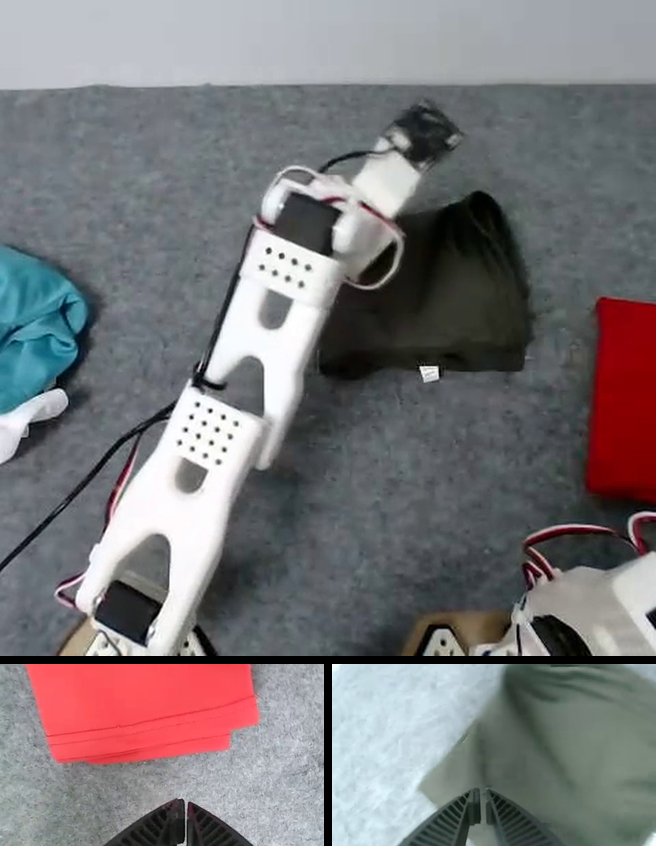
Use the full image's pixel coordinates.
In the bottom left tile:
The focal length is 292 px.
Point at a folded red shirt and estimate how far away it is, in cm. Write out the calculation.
Pixel: (134, 669)
Edge pixels: (32, 684), (252, 684)
Size in the image = 252 - 32 = 220 px
Physical size: about 14.8 cm
Distance from the camera = focal length * physical size / size in the image = 292 * 14.8 / 220 = 19.6 cm
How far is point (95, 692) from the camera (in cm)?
19.7
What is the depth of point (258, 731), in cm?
24.8
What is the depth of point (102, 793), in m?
0.247
